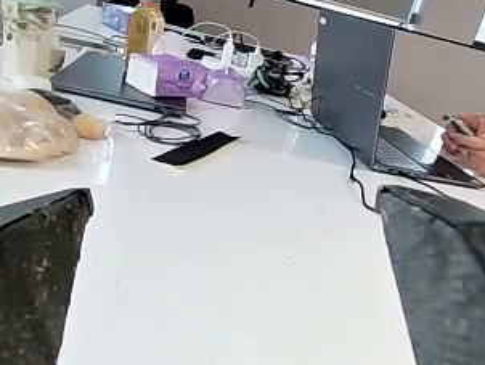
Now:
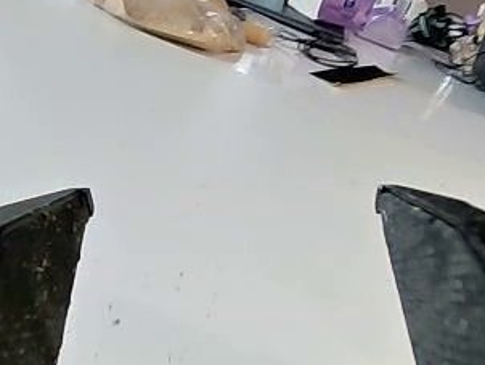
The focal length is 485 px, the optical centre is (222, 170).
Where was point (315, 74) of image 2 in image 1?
[158, 159]
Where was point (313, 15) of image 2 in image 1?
[152, 91]
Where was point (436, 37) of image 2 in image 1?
[275, 87]
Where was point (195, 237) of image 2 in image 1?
out of view
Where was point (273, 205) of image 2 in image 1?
[107, 351]
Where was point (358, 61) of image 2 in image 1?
[203, 132]
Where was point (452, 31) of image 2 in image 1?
[289, 77]
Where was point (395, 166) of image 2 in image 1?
[241, 250]
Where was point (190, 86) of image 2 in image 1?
hidden
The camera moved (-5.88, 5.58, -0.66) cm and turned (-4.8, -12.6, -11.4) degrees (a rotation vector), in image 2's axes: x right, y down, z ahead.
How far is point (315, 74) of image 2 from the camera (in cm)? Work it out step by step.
In image 1: (158, 159)
Lens distortion: small
With the camera's turn undone = (158, 159) rotated by (4.8, 12.6, 11.4) degrees = (272, 117)
Disparity in x = 272 - 315 = -43 px
Pixels from centre = 272 - 222 = 50 px
Depth = (focal length * move right - pixels from centre * move ahead) / disparity = (485 * (-5.88) - 50 * (-0.66)) / (-43) = (-2851.8 - (-33)) / (-43) = -2818.8 / (-43) = 65.6 cm
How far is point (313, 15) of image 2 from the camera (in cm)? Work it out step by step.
In image 1: (152, 91)
Lens distortion: small
With the camera's turn undone = (152, 91) rotated by (4.8, 12.6, 11.4) degrees = (280, 47)
Disparity in x = 280 - 313 = -33 px
Pixels from centre = 280 - 222 = 58 px
Depth = (focal length * move right - pixels from centre * move ahead) / disparity = (485 * (-5.88) - 58 * (-0.66)) / (-33) = (-2851.8 - (-38.28)) / (-33) = -2813.52 / (-33) = 85.3 cm
